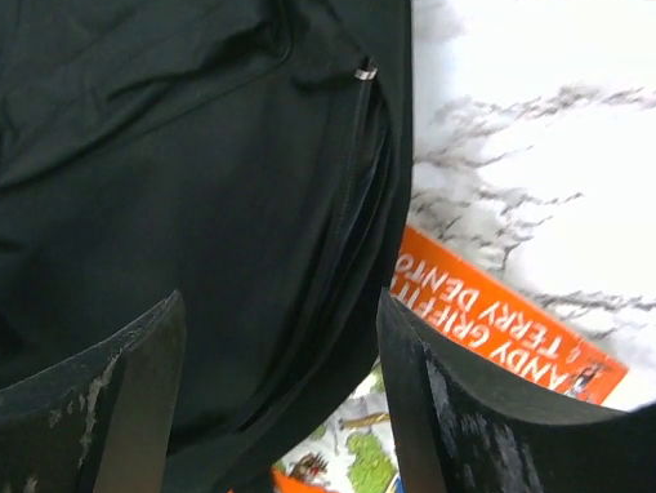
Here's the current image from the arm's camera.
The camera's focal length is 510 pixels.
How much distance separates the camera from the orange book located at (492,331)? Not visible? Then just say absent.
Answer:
Looks like 226 millimetres.
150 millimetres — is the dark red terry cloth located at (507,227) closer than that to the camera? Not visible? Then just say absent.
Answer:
absent
